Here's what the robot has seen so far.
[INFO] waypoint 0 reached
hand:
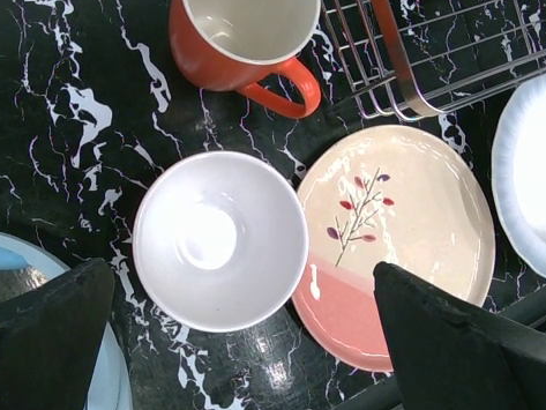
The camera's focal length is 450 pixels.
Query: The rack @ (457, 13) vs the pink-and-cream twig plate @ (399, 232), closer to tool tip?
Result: pink-and-cream twig plate
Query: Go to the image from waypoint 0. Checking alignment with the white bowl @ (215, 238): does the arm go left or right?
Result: left
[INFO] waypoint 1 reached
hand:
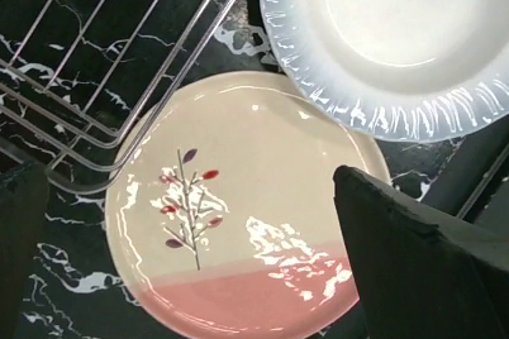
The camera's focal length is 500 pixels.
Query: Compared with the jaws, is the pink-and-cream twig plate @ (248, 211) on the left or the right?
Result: right
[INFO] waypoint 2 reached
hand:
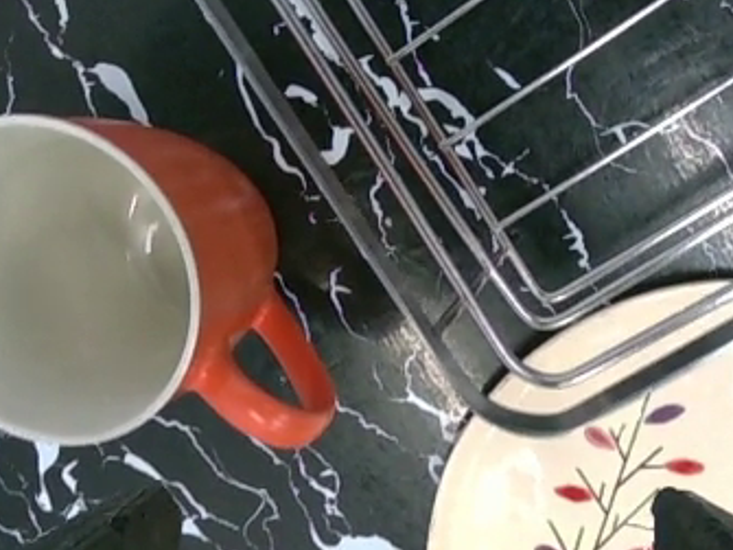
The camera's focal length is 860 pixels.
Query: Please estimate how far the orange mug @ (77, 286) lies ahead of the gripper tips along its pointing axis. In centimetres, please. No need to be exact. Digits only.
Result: 12
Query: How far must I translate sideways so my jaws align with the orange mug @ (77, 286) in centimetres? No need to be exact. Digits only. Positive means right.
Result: -11
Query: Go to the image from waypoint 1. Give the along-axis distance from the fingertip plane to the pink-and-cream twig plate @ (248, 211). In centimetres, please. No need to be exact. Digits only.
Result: 10
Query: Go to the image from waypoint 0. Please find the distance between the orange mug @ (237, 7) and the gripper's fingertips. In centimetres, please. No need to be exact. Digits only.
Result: 24
